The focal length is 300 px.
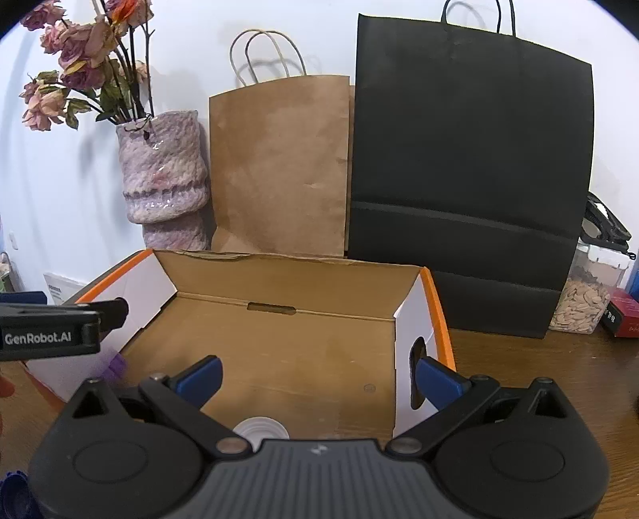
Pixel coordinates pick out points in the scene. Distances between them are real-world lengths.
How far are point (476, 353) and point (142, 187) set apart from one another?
0.444 meters

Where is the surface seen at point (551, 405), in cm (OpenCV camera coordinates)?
(7.2, 3.7, 6.6)

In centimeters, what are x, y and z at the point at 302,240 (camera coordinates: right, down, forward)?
(-2.1, -5.7, 34.9)

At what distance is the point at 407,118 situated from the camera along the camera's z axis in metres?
0.231

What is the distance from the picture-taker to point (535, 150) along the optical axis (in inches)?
7.93

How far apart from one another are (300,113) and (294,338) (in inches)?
9.79

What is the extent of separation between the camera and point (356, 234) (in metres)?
0.296

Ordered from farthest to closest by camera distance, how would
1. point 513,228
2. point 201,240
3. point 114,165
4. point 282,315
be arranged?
point 114,165, point 201,240, point 282,315, point 513,228

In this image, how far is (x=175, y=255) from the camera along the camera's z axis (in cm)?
33.2

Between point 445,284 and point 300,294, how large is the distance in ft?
0.517

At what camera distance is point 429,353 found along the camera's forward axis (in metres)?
0.201

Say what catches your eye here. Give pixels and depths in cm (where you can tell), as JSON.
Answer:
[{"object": "red box", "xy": [625, 315]}, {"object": "black paper bag", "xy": [471, 168], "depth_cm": 23.4}, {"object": "white cap", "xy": [260, 429]}, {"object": "purple cap", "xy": [114, 365]}, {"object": "dark blue cap", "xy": [12, 487]}]

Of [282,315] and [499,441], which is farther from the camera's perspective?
[282,315]

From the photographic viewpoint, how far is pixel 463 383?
0.089 metres

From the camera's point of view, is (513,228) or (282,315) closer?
(513,228)

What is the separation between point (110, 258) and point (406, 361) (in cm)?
71.8

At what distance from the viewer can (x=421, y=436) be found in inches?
2.37

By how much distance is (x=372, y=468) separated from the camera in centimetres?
5.0
